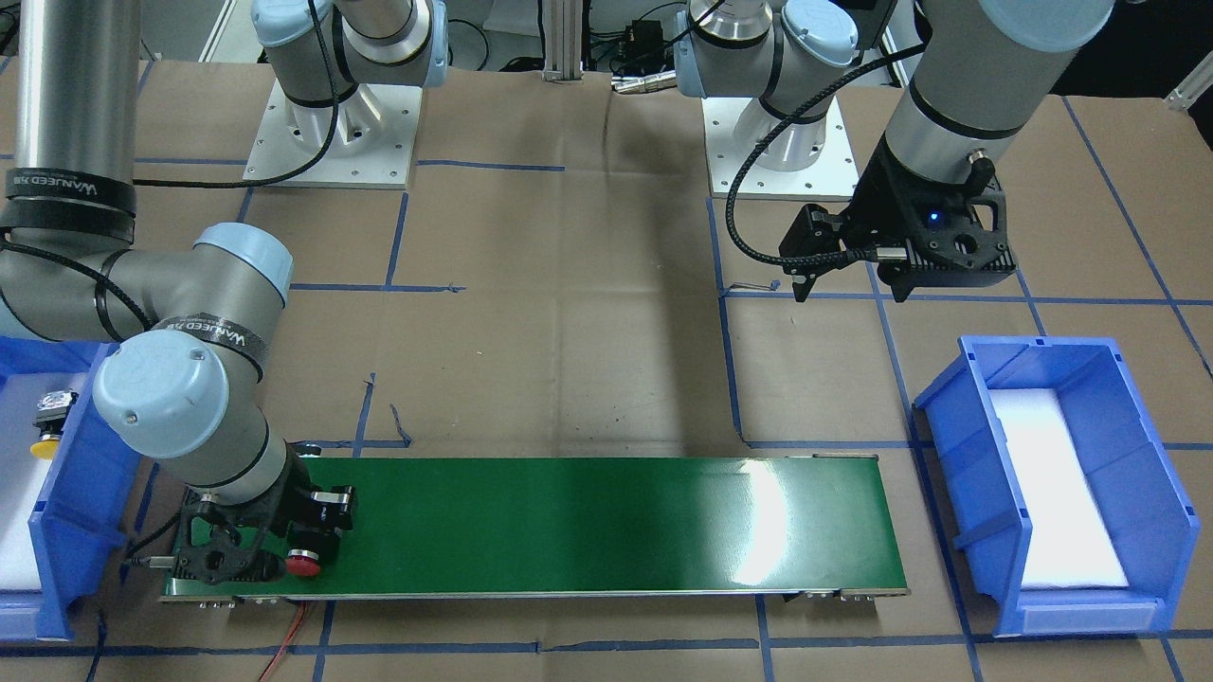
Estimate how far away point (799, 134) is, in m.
1.050
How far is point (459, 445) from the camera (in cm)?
84.8
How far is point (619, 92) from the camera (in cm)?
117.0
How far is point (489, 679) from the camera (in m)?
0.718
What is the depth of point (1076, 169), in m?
1.154
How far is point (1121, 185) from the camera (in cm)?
114.8
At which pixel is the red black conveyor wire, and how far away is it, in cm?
(301, 607), 73.3 cm
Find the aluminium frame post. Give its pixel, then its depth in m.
(564, 19), 1.090 m
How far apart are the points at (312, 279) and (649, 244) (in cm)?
50.4
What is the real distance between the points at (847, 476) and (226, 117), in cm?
112.0
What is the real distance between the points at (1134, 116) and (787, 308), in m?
0.841
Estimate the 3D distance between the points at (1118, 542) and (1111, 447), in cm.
11.2
